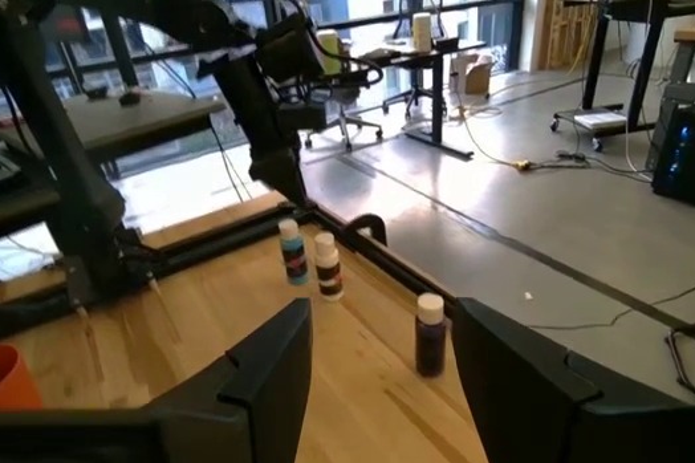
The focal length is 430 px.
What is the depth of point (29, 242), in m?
2.290
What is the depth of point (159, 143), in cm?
108.2
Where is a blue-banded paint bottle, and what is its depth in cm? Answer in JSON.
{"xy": [293, 254], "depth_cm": 64.0}
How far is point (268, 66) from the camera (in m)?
0.514
